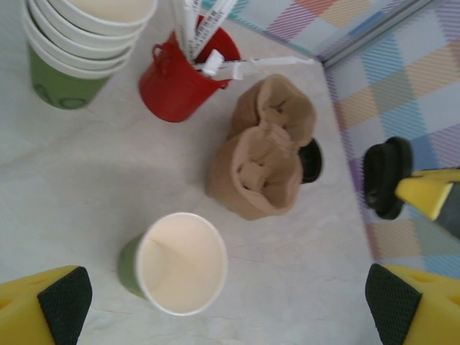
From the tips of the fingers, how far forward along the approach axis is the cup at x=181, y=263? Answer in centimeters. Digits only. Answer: 18.2
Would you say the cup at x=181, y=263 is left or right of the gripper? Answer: left
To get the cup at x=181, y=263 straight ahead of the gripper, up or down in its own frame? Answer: down
